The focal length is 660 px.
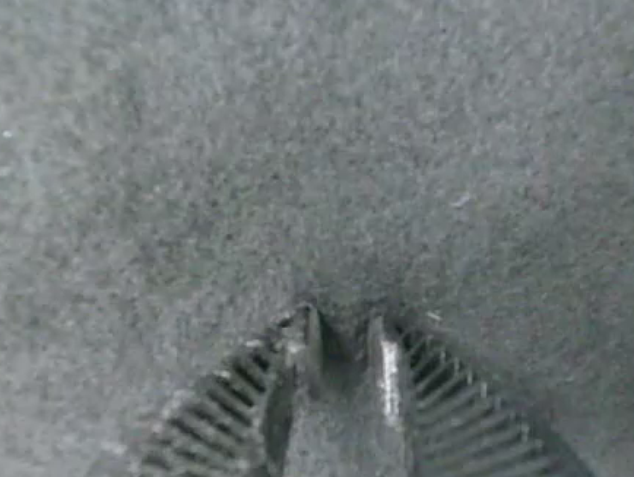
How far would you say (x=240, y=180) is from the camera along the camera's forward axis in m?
0.12

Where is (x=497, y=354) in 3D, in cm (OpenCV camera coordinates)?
(3.5, 2.3, 12.8)

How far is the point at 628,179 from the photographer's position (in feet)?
0.39

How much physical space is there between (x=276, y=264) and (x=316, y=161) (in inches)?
0.80

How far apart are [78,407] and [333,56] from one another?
0.08 m

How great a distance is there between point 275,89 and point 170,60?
0.02 metres

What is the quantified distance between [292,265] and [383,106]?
0.03m

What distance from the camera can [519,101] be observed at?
11.6 cm

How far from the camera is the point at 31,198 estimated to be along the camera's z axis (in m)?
0.12

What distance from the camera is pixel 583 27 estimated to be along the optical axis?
11.2 centimetres

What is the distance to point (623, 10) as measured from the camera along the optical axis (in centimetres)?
11.2

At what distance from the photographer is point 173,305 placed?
4.96 inches

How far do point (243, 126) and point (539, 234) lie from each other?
5.8 centimetres

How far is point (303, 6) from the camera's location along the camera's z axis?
114 millimetres

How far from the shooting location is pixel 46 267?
0.13 m

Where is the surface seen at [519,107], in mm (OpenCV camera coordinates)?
(36, -23, 116)

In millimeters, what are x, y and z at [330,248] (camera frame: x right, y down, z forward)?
(3, 2, 123)

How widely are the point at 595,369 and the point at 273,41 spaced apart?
0.290 feet
